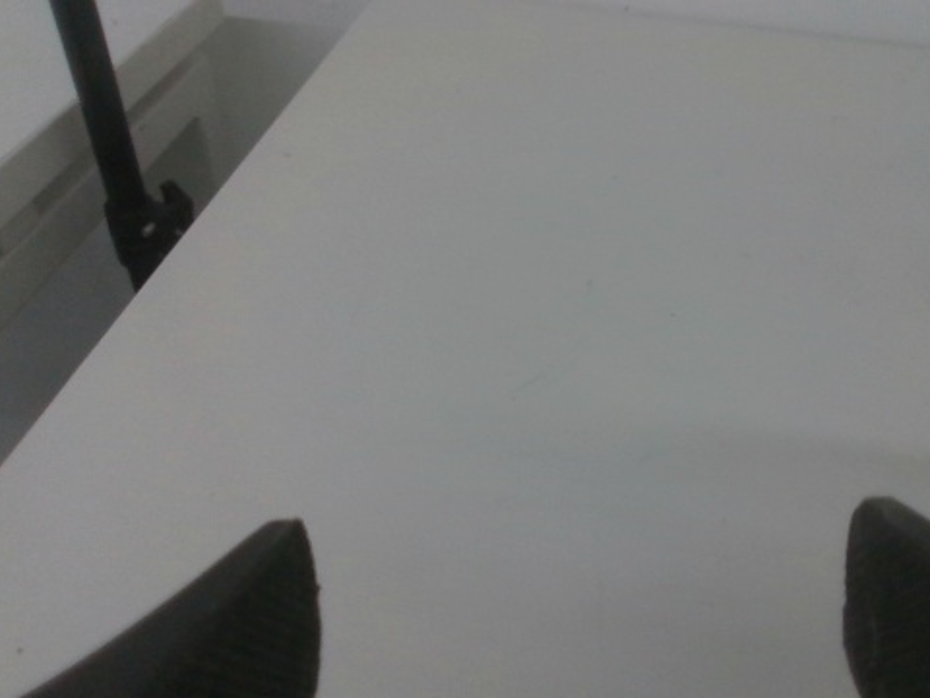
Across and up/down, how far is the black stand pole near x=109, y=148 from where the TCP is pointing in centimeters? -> Left by 22.6cm / up by 0.9cm
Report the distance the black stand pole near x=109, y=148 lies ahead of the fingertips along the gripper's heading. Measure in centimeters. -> Roughly 34.1cm
